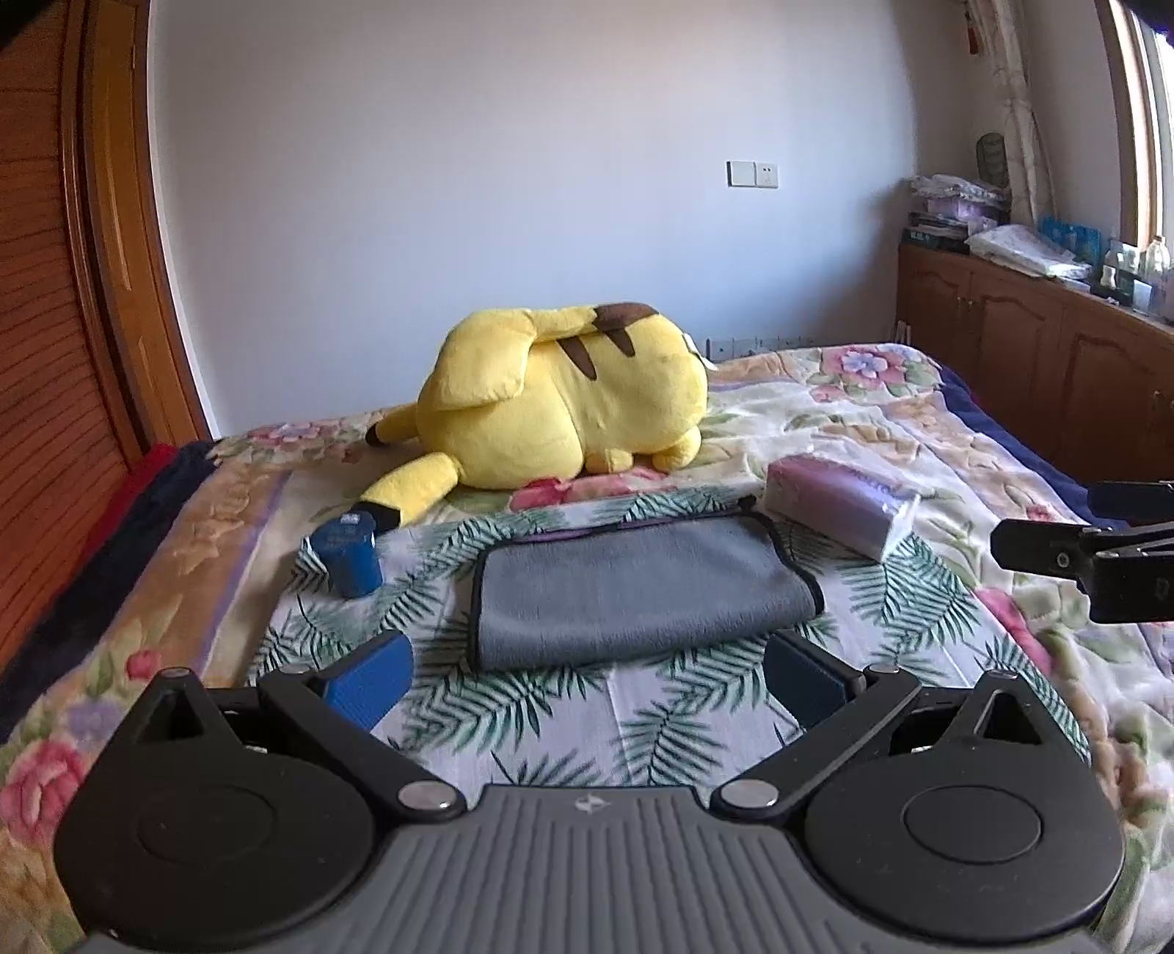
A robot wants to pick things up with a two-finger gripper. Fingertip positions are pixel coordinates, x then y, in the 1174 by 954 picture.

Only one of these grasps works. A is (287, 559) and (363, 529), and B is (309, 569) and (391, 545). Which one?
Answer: B

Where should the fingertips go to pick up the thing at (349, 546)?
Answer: [[310, 572], [390, 541]]

